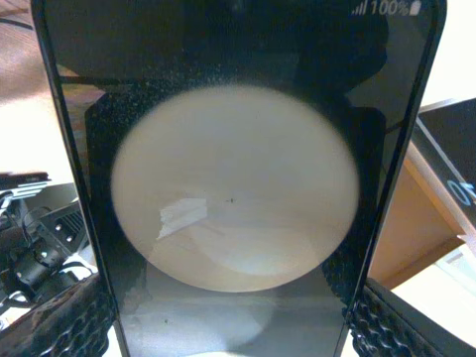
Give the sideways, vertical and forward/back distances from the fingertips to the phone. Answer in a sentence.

In the tool frame, the phone is offset from the fingertips by 0.00 m right, 0.06 m up and 0.00 m back.

